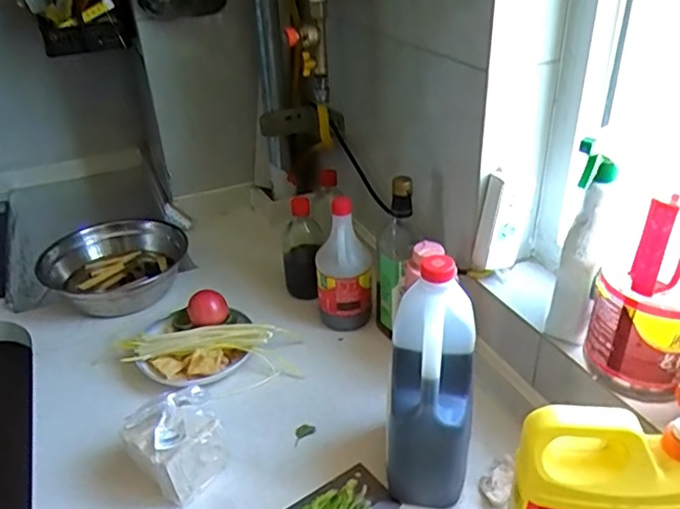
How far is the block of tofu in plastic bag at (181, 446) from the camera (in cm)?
69.0
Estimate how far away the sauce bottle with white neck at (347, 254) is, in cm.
90.8
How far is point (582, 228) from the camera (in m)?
0.615
